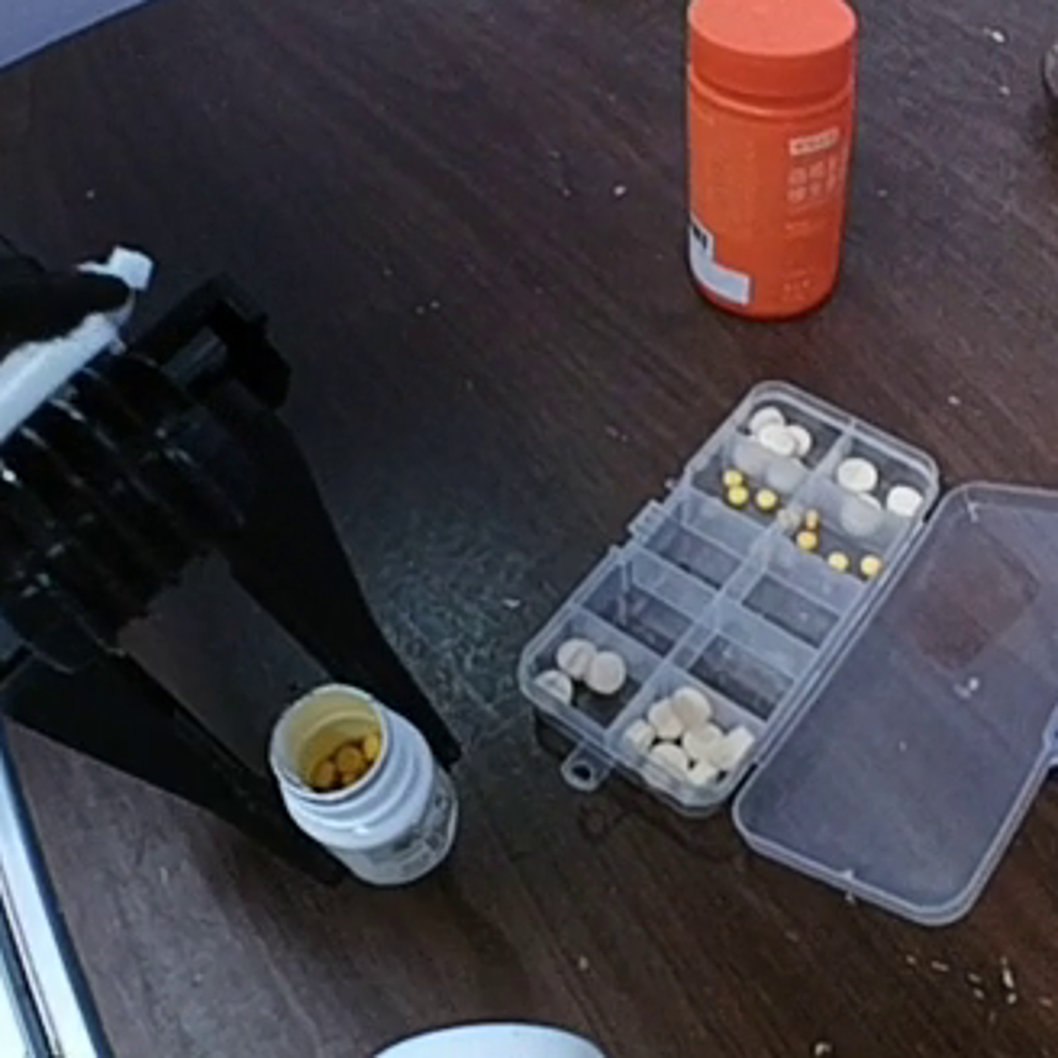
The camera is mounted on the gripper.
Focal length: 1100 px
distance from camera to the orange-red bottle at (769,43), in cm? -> 28.4 cm
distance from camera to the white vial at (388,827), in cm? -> 19.8 cm
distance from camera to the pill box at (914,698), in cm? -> 26.5 cm
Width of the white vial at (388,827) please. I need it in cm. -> 2.9 cm
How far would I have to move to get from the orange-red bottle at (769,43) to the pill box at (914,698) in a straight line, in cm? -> 18.7 cm
